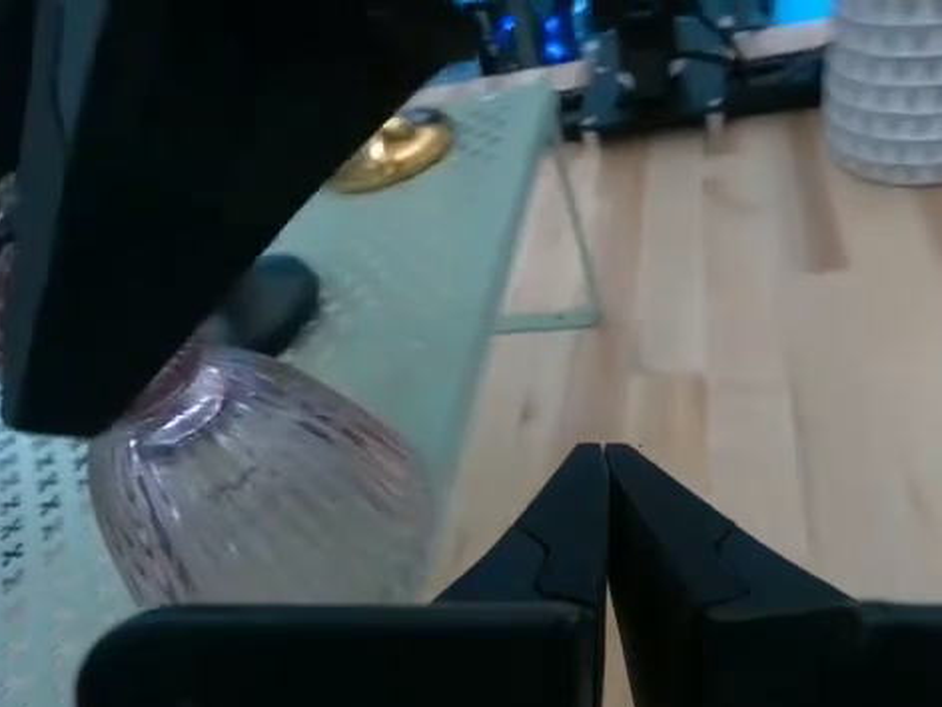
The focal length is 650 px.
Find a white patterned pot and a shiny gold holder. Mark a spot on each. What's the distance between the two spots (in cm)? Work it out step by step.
White patterned pot: at (939, 62), depth ≈ 38.2 cm
Shiny gold holder: at (412, 140), depth ≈ 29.1 cm
Difference in the image plane ≈ 30.5 cm
Depth difference = 38.2 - 29.1 = 9.1 cm
Distance = sqrt(difference in the image plane^2 + depth difference^2) = sqrt(30.5^2 + 9.1^2) = 31.8 cm
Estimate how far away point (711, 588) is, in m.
0.061
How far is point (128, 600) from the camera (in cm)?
15.9
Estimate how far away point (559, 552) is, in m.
0.068
